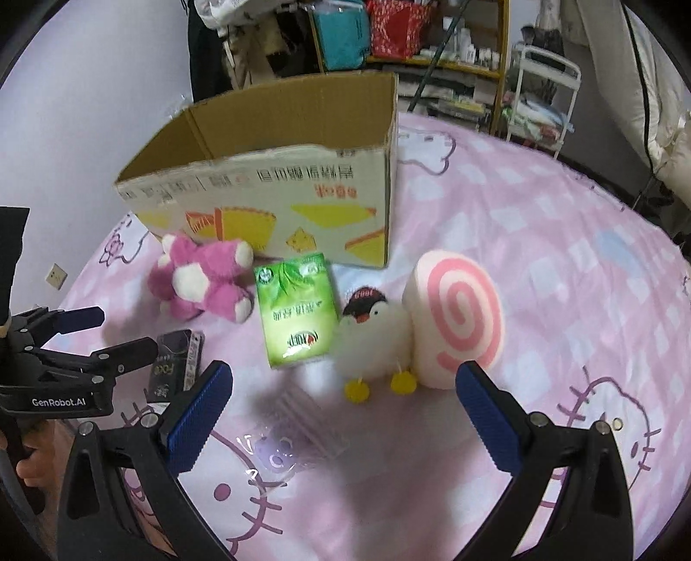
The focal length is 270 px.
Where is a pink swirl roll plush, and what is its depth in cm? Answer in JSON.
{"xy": [457, 319], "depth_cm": 13.4}
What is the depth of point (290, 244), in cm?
20.5
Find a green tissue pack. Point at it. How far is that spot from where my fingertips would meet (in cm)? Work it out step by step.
Where the fingertips would meet: at (346, 360), depth ≈ 12.9 cm
Green tissue pack: at (296, 311), depth ≈ 17.5 cm
Ahead = object depth - fingertip depth = 17.5 - 12.9 = 4.6 cm
Right of the fingertips ≈ -3.3 cm
Down from the fingertips ≈ -2.0 cm
Straight-line distance = √(ahead² + right² + down²) = √(4.6² + (-3.3)² + (-2.0)²) = 6.0 cm
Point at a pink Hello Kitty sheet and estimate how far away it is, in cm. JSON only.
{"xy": [561, 241], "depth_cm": 20.5}
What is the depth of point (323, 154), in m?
0.123
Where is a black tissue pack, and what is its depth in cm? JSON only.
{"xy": [174, 365], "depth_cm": 17.0}
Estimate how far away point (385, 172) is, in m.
0.130
